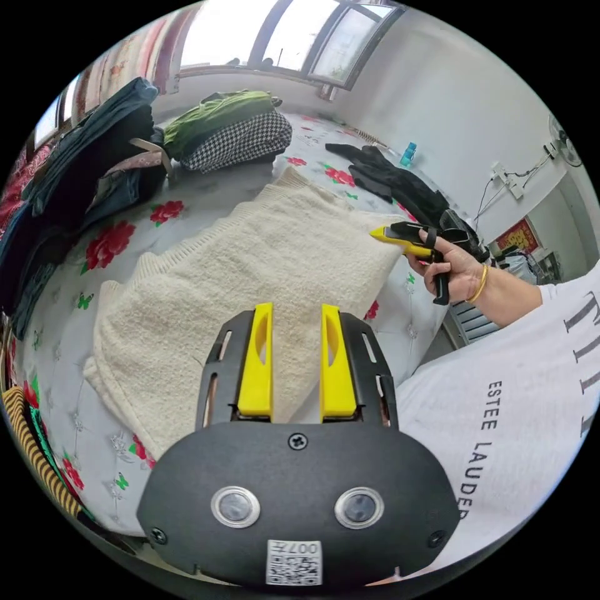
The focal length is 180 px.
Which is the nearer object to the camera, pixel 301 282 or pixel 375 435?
pixel 375 435

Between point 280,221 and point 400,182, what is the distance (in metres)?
0.777

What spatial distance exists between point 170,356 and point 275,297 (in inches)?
6.60

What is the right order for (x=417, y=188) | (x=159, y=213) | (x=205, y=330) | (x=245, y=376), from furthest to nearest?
(x=417, y=188), (x=159, y=213), (x=205, y=330), (x=245, y=376)

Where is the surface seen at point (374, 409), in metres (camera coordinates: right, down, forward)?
(0.029, 0.042, 0.061)

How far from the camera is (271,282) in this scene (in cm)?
25.5

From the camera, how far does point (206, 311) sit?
21.9 centimetres

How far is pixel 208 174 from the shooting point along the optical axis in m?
0.393

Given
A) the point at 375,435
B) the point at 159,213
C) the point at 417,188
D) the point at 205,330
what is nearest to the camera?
the point at 375,435

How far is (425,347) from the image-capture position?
1.220 feet

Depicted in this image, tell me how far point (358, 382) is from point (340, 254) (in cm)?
26.7

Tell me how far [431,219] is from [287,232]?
0.847m

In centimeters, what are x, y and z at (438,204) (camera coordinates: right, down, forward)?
(73.6, -54.6, 68.4)

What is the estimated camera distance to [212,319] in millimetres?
222

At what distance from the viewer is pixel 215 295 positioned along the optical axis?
0.756 ft

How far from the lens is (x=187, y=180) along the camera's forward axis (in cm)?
36.7

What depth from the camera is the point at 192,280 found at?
224mm

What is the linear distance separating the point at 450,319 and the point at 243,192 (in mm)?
2366

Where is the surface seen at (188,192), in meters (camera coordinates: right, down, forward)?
(-0.303, -0.300, 0.351)

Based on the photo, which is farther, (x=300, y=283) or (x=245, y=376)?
(x=300, y=283)

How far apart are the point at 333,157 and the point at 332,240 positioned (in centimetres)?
69.8

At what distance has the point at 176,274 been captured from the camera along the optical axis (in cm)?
21.9

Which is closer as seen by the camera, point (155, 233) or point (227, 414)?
point (227, 414)
